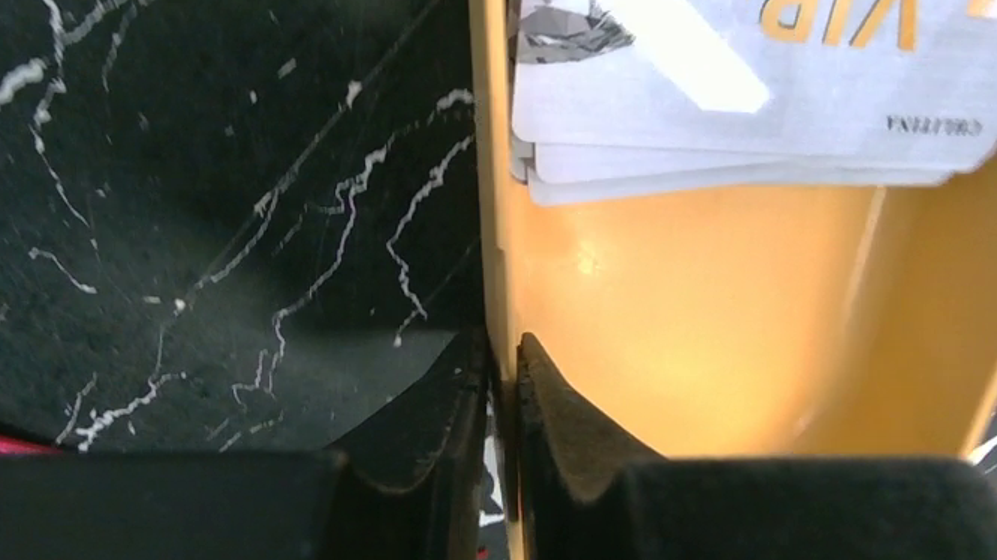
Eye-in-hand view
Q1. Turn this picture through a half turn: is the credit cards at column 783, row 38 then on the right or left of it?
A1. Left.

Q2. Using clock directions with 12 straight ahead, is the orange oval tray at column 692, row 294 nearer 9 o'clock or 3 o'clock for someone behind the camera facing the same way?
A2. 3 o'clock.

